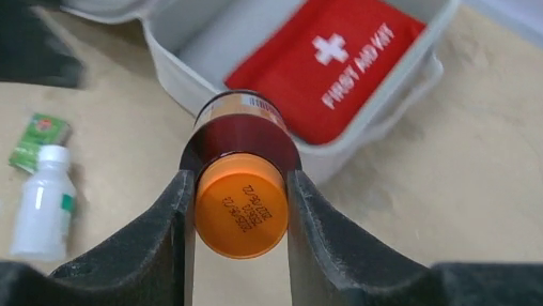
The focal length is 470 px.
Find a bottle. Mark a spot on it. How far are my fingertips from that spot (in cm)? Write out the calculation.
Where the fingertips would meet: at (243, 179), depth ≈ 15.0 cm
Bottle: at (48, 188), depth ≈ 40.3 cm
Ahead = object depth − fingertip depth = 40.3 − 15.0 = 25.3 cm
Right of the fingertips ≈ -17.2 cm
Down from the fingertips ≈ 3.5 cm
Distance = √(ahead² + right² + down²) = √(25.3² + (-17.2)² + 3.5²) = 30.8 cm
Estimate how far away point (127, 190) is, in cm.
44.5
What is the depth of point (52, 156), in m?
0.42
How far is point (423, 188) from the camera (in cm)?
44.4
